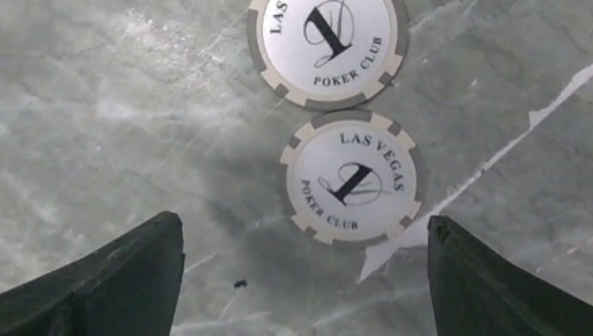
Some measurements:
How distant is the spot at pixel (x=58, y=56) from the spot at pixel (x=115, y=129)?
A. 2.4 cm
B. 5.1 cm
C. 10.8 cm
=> A.
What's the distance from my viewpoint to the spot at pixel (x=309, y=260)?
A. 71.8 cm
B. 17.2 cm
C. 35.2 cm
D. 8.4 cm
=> B.
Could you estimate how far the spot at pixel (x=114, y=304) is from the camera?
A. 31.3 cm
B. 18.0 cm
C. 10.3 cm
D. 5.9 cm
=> C.
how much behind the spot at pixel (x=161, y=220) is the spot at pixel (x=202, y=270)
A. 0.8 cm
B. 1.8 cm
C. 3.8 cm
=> C.
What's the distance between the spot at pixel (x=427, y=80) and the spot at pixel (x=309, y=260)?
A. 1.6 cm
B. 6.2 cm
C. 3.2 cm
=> B.
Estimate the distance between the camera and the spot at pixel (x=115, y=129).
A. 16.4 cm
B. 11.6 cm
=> A.
